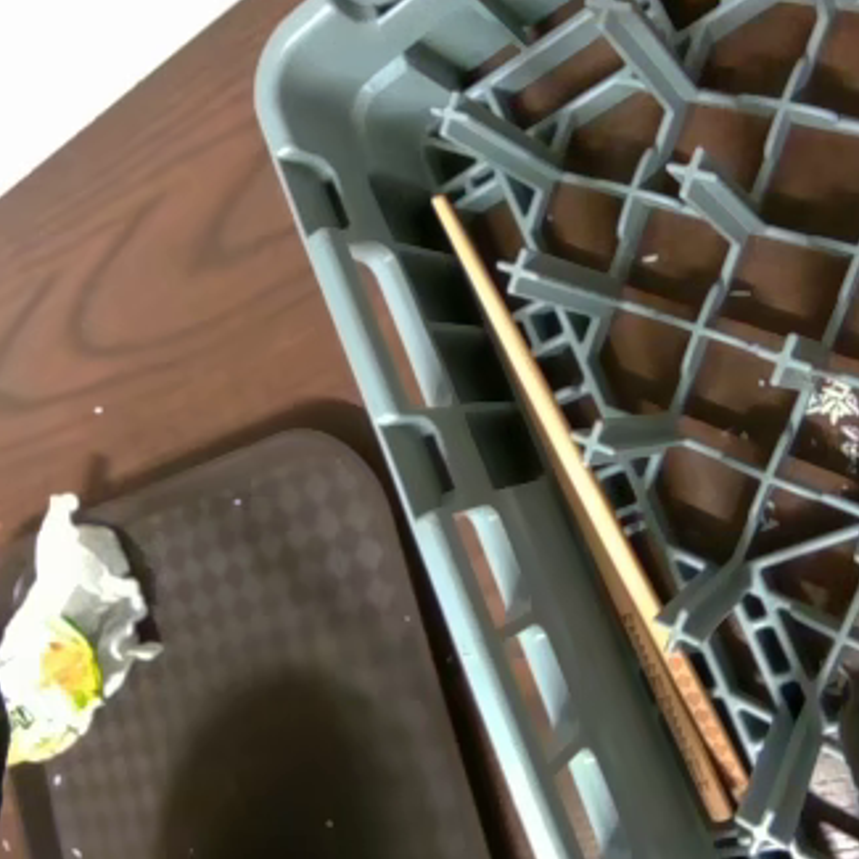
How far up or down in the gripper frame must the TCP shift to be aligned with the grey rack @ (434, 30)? 6.8 centimetres up
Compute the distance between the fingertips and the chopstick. about 22.8 centimetres
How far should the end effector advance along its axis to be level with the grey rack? about 25.4 centimetres
